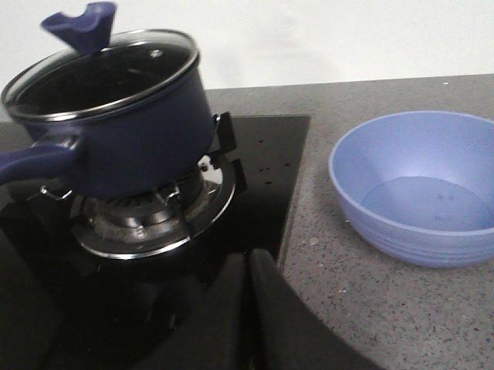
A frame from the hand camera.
Which gripper-frame move puts the fingers right at the purple lid knob at pixel 86,32?
124 millimeters left, 72 millimeters up, 220 millimeters forward

Determine how far the end effector tips are from the blue bowl at pixel 412,173.
284 millimeters

